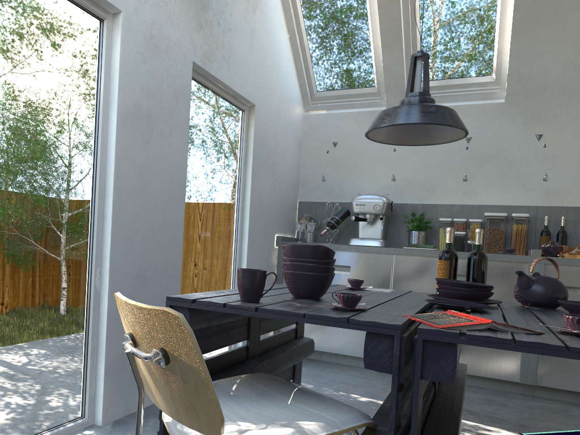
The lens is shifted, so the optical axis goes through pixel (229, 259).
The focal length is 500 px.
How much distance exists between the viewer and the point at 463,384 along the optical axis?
2.18 meters

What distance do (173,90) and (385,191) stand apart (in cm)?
252

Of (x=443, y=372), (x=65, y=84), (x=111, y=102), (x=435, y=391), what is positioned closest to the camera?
(x=443, y=372)

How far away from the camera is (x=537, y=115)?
412 cm

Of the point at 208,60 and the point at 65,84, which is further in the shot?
the point at 208,60

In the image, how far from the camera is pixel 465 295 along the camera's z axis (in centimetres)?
206

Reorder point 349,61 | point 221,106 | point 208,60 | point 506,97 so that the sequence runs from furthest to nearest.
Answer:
point 349,61 → point 506,97 → point 221,106 → point 208,60

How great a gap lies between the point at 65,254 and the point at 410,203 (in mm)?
3334

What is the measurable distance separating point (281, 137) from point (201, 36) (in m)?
1.53

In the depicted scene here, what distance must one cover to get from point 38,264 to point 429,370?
1697 mm

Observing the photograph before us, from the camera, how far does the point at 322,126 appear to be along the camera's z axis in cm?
495

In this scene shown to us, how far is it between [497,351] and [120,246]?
9.71 feet

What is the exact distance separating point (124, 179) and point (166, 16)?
1.03m

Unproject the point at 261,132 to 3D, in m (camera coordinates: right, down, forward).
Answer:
(0.28, -1.06, 4.14)

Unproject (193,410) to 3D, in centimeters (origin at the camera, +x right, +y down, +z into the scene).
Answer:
(-9, 38, 126)

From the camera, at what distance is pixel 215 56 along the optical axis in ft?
11.1

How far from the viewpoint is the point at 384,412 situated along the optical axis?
1724mm

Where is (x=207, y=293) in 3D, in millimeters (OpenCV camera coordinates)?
(-84, 127, 1889)

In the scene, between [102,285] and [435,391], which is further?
[102,285]

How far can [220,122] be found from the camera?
12.0ft

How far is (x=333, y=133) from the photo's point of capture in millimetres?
4900

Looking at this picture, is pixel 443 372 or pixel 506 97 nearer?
pixel 443 372

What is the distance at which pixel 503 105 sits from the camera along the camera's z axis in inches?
167
